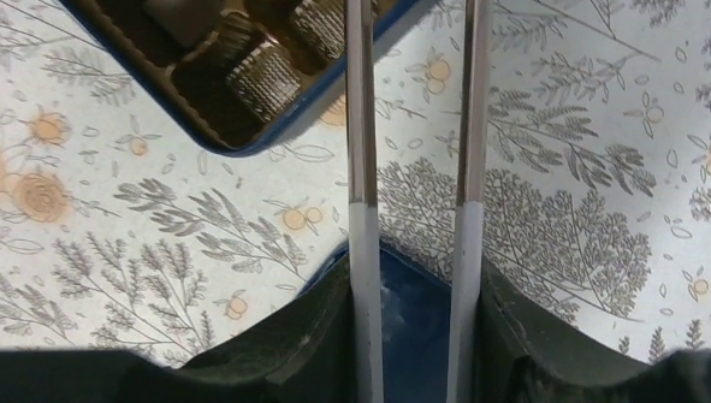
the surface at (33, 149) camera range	294 millimeters.
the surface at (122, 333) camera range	311 millimeters.
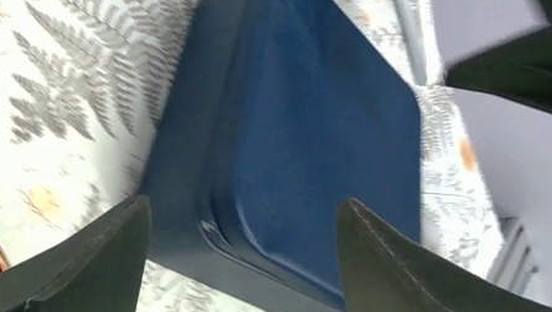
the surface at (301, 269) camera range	262 millimeters.
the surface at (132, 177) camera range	271 millimeters.
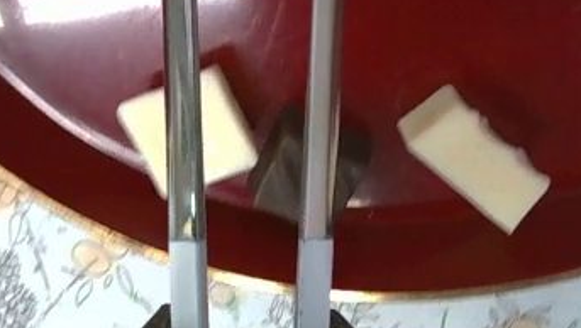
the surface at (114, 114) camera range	198 millimeters.
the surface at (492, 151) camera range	179 millimeters.
